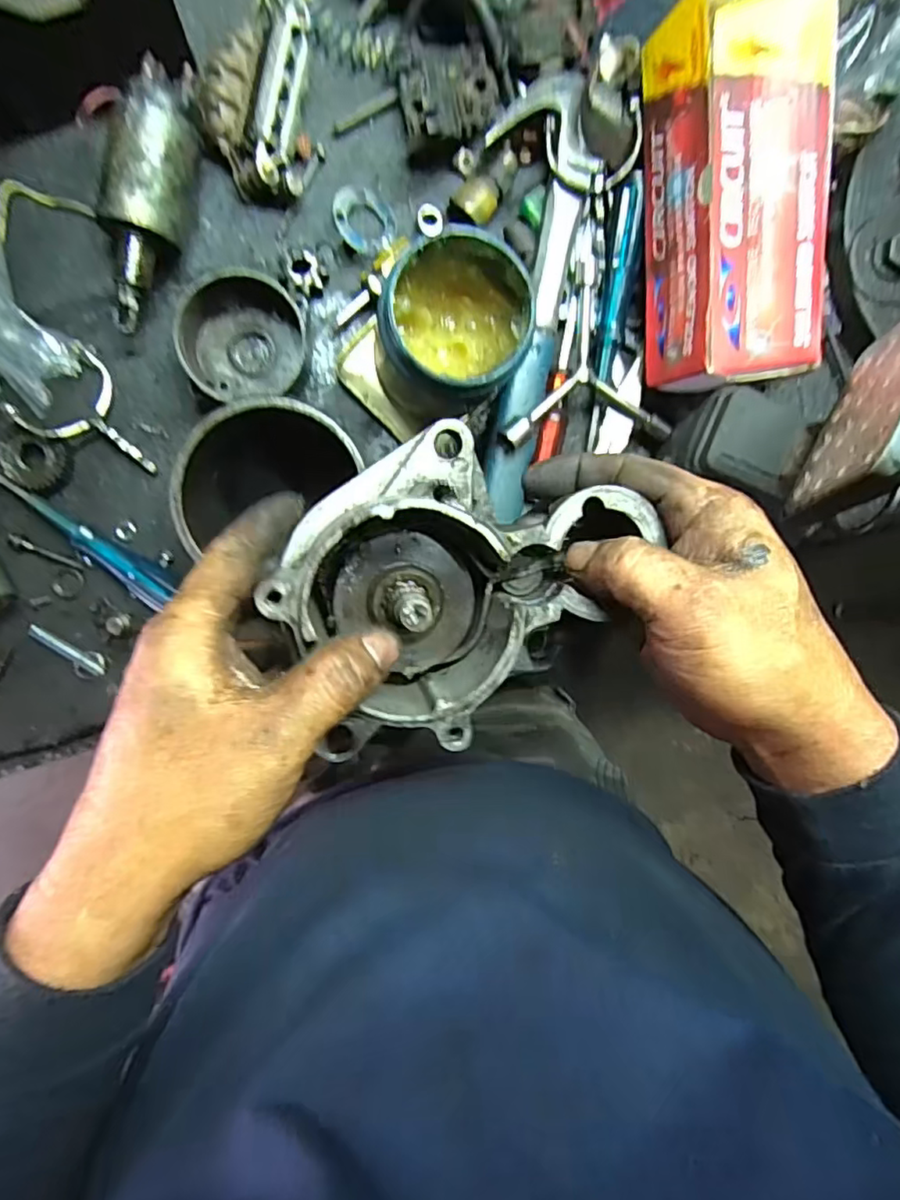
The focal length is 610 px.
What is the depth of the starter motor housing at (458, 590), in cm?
26.5
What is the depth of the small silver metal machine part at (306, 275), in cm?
41.6
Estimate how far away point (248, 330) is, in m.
0.388
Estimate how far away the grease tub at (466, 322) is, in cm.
39.6
